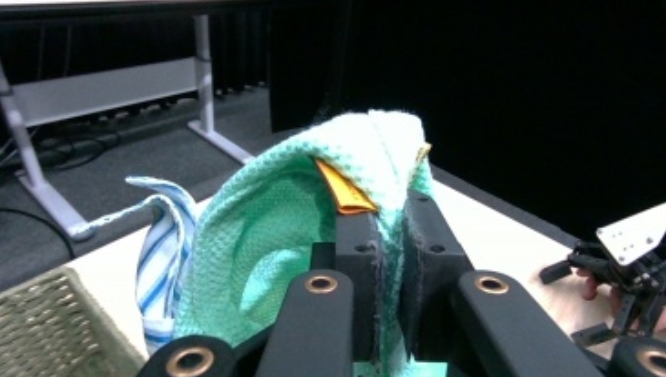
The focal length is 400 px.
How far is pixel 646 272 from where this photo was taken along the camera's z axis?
396mm

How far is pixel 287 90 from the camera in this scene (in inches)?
68.67

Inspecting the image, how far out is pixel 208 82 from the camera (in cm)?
187.0

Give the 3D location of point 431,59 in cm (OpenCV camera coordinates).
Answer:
(35.3, -46.3, 141.1)

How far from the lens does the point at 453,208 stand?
2.098 ft

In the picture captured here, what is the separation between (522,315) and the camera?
0.199 ft

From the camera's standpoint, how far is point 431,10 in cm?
134.9

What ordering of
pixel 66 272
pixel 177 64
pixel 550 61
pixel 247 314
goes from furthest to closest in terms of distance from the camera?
1. pixel 177 64
2. pixel 550 61
3. pixel 66 272
4. pixel 247 314

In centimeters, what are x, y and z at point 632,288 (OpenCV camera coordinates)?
(33.6, 11.3, 42.7)

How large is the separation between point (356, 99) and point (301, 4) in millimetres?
463

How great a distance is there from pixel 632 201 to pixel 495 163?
41.2 cm

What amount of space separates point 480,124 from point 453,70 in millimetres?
212

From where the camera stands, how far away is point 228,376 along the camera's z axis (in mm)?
54

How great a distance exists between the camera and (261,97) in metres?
2.488

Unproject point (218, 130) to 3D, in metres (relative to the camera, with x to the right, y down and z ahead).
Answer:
(-0.598, -0.304, 2.098)

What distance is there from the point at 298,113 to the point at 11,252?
116.3 cm

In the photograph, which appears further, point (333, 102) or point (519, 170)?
point (333, 102)

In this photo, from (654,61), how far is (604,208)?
1.379 feet

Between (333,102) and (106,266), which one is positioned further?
(333,102)

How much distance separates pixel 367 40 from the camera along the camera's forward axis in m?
1.611

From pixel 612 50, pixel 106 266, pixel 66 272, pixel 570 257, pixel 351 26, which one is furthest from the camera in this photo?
pixel 351 26

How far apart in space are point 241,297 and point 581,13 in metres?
1.227

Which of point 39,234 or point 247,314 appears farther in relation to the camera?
point 39,234
